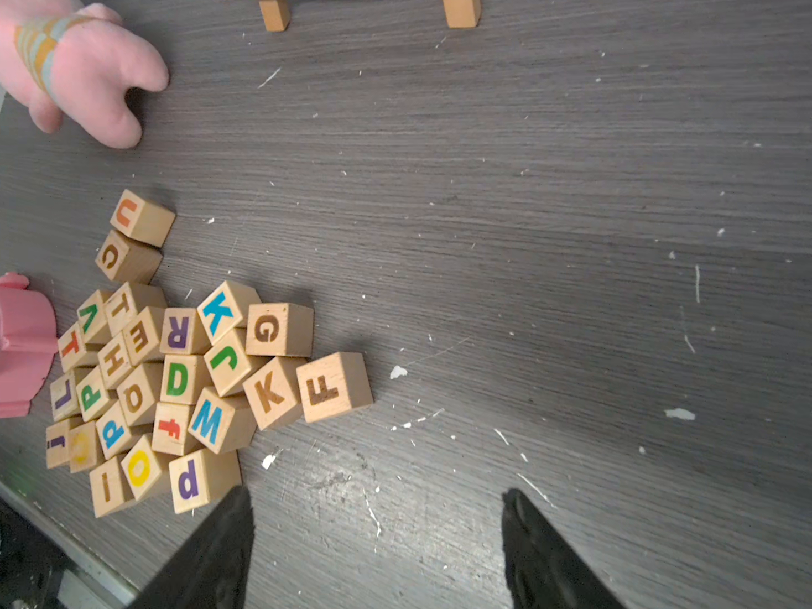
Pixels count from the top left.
A gripper sweeps horizontally across the image from the right edge to the left edge. Which does it pass first, the block at (332, 380) or the pink plush toy?
[A] the pink plush toy
[B] the block
B
To stop the pink plush toy from being pushed sideways into the block at (332, 380), which side of the pink plush toy should a stopper go on, right or left, as the camera sees it?
[A] right
[B] left
A
